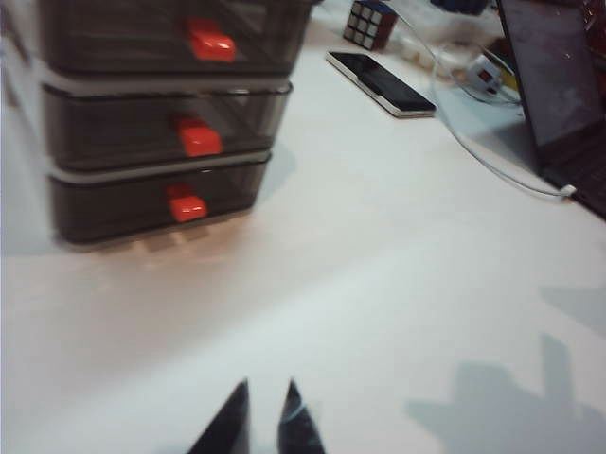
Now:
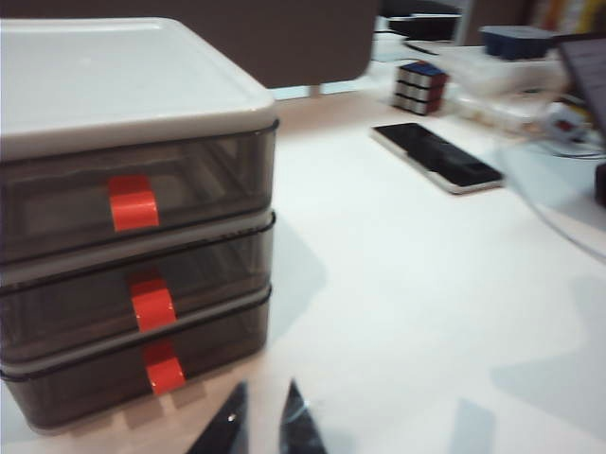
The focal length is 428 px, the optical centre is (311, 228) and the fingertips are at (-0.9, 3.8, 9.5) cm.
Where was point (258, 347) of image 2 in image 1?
[249, 205]
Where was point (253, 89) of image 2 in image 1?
out of view
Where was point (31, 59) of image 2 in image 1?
out of view
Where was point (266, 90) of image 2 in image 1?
out of view
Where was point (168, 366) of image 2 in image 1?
[191, 200]
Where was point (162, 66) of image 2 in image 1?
out of view
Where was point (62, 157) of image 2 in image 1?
out of view
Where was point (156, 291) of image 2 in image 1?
[202, 127]
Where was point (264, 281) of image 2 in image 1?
[271, 143]
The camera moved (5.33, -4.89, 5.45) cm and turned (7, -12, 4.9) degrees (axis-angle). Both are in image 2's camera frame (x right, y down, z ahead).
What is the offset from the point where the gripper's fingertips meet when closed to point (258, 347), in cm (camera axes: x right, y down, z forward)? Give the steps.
Match in image 1: (249, 205)
Lens distortion: small
Corrected for the turn = (249, 205) rotated by (-7, 12, -4.9) degrees = (340, 259)
Parallax in y = 259 - 347 = -88 px
Pixels from centre = 259 - 228 = 31 px
Depth = (focal length · move down - pixels from centre · move ahead) / parallax = (428 · (-4.89) - 31 · 5.45) / (-88) = (-2092.92 - 168.95) / (-88) = -2261.87 / (-88) = 25.7 cm
Right of the camera = (x - centre x) · depth / focal length = (258 - 311) · 25.7 / 428 = -3.2 cm
Down from the camera = (y - centre y) · depth / focal length = (347 - 228) · 25.7 / 428 = 7.1 cm
Offset = (right, down, depth) - fingertips = (-3.2, 7.1, 25.7) - (-0.9, 3.8, 9.5) = (-2.3, 3.3, 16.2) cm
Between the fingers? no
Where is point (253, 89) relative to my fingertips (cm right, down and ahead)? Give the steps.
Match in image 1: out of view, so can't triangulate
Estimated depth ≈ 19.1 cm
Right of the camera = (x - centre x) · depth / focal length = (253 - 311) · 19.1 / 428 = -2.6 cm
Down from the camera = (y - centre y) · depth / focal length = (89 - 228) · 19.1 / 428 = -6.2 cm
Offset = (right, down, depth) - fingertips = (-2.6, -6.2, 19.1) - (-0.9, 3.8, 9.5) = (-1.7, -10.0, 9.6) cm
Between the fingers? no
